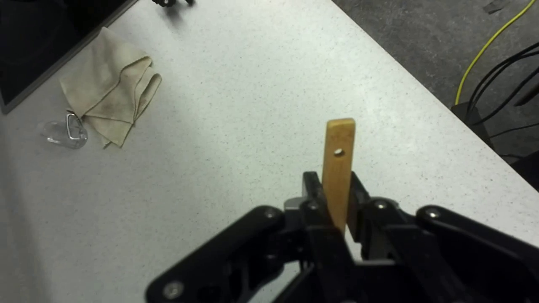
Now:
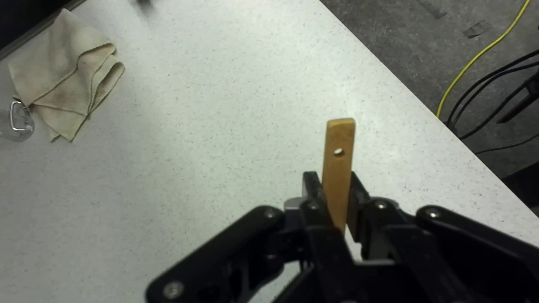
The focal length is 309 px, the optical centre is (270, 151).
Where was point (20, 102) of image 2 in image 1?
[73, 114]
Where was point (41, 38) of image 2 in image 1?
[84, 54]
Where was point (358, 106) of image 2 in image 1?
[376, 104]
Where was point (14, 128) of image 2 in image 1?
[71, 137]
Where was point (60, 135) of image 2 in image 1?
[110, 142]
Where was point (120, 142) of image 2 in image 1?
[164, 145]
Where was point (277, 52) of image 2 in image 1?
[299, 56]
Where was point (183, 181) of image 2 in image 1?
[222, 177]
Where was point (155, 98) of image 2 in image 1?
[191, 105]
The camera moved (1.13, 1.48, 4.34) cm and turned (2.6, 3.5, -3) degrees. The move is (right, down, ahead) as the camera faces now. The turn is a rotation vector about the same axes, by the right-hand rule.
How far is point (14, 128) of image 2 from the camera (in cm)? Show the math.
In image 1: (71, 137)
Lens distortion: small
Corrected for the turn = (71, 137) rotated by (-2.6, -3.5, 3) degrees = (44, 139)
Shift in x = 44 - 14 = 30 px
Pixels from centre = 44 - 270 = -226 px
Depth = (focal length * move right - pixels from centre * move ahead) / shift = (309 * 1.13 - (-226) * 4.34) / 30 = (349.17 - (-980.84)) / 30 = 1330.01 / 30 = 44.3 cm
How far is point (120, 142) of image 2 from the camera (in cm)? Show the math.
In image 1: (164, 145)
Lens distortion: small
Corrected for the turn = (164, 145) rotated by (-2.6, -3.5, 3) degrees = (143, 153)
Shift in x = 143 - 120 = 23 px
Pixels from centre = 143 - 270 = -127 px
Depth = (focal length * move right - pixels from centre * move ahead) / shift = (309 * 1.13 - (-127) * 4.34) / 23 = (349.17 - (-551.18)) / 23 = 900.35 / 23 = 39.1 cm
